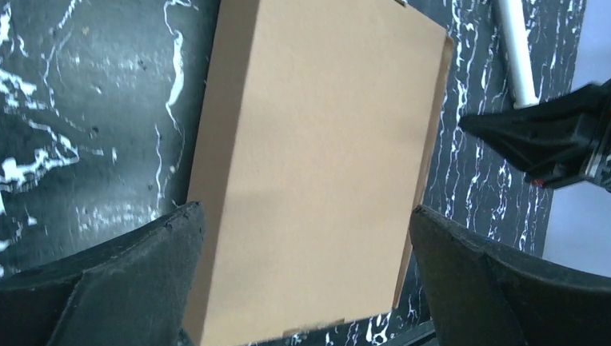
I'd like the distance from the camera to point column 96, row 238. Give it in centimeters. Round it. Tell me briefly. Estimated at 22 cm.
What's the 3D distance point column 148, row 280 to point column 371, row 320, in centimeters? Round it. Tell me briefly. Close to 36 cm.
is point column 502, row 26 behind point column 148, row 280 depth-wise Yep.
how far is point column 502, row 26 from point column 597, row 102 in real life
Give it in centimeters. Round it. Tell me briefly. It's about 26 cm.
Is point column 597, row 102 or is point column 371, row 320 the farther one from the camera? Tell me briefly. Point column 371, row 320 is the more distant one.
Estimate how far from the lens point column 343, row 196 is. Give it in centimeters. Round it. Tell me briefly. About 26 cm.
Could you check if point column 152, row 176 is closer to the camera than 10 cm? Nope.
